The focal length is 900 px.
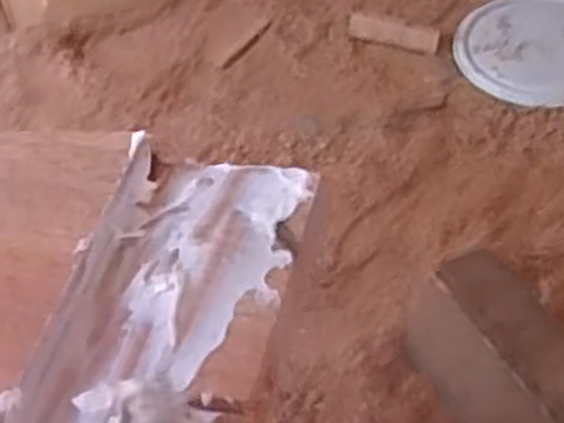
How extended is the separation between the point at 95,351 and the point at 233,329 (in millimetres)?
38

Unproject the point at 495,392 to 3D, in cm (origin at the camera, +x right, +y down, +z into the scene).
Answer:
(14.3, 12.1, 60.1)

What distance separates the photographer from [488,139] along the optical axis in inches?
33.87

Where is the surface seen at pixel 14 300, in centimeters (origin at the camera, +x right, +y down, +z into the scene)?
(-7.1, 2.4, 24.0)

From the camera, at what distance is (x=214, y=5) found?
1.005 metres

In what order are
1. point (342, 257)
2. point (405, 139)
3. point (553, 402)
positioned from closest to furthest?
point (553, 402) < point (342, 257) < point (405, 139)

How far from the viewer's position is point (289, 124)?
0.884 m

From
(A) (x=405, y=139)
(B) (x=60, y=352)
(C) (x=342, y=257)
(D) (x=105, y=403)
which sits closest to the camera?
(D) (x=105, y=403)

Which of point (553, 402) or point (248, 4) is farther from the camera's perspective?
point (248, 4)

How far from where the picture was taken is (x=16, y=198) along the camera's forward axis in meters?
0.266

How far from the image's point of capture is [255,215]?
25.1 centimetres

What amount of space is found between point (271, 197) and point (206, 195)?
0.021m

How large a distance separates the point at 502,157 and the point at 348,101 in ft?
0.533

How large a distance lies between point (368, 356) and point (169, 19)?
1.599 feet

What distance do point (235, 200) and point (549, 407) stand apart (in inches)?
14.94

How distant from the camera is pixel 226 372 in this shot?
0.219 metres

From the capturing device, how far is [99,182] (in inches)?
10.30

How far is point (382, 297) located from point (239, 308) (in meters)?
0.524

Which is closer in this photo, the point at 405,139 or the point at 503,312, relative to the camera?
the point at 503,312

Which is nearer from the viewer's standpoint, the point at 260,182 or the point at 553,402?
the point at 260,182

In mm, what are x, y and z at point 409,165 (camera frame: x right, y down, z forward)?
(119, -42, 841)

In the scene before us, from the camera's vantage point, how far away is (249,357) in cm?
22.1

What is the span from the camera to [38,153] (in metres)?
0.278
